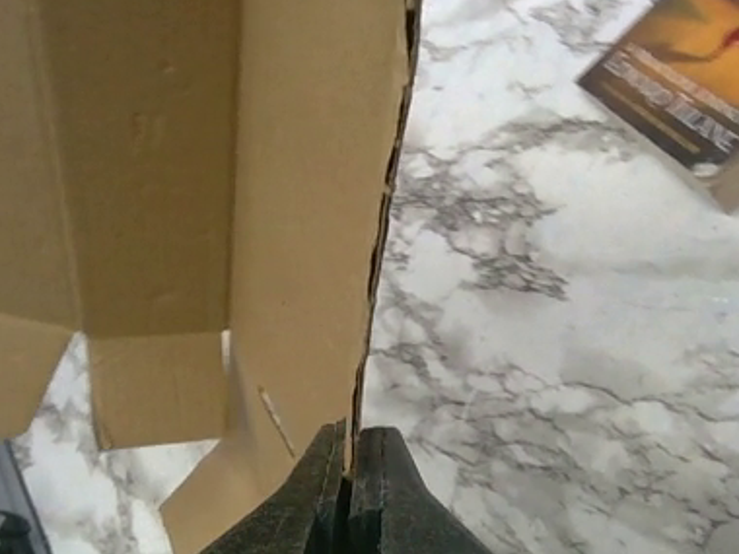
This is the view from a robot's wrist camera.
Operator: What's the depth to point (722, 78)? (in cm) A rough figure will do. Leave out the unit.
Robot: 36
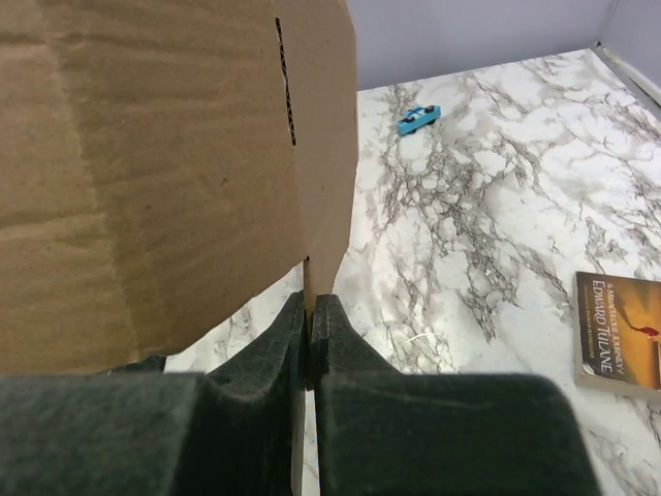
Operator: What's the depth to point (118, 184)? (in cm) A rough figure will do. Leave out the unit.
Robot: 7
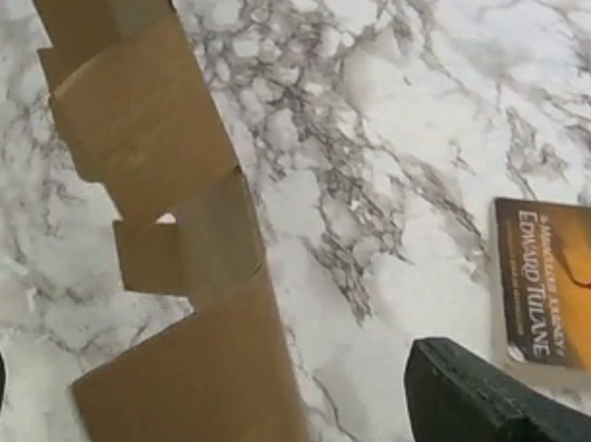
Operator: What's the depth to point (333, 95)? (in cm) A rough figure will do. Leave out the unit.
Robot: 59
